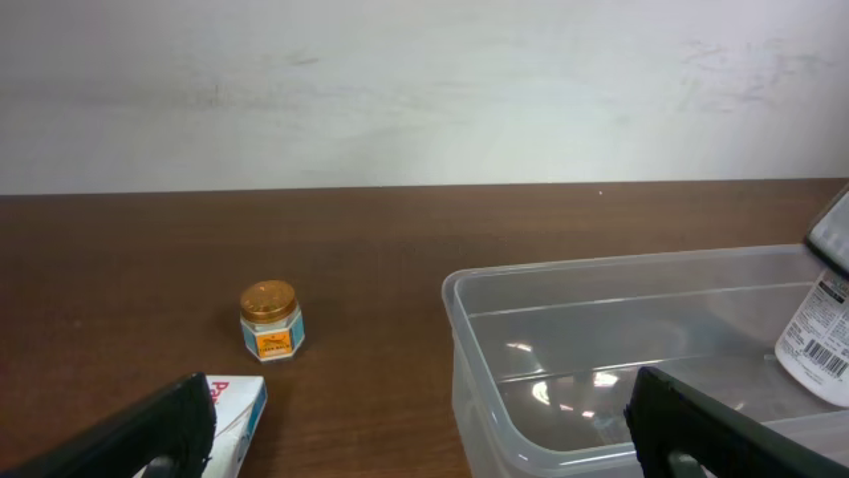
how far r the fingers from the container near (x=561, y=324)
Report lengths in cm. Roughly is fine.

~22 cm

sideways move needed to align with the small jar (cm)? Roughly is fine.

left: 11 cm

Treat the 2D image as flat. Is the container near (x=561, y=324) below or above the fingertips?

above

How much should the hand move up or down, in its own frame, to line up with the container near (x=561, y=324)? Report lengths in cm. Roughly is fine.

down: 11 cm

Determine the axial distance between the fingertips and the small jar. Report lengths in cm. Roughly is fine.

~18 cm

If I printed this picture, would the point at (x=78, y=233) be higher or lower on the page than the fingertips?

higher

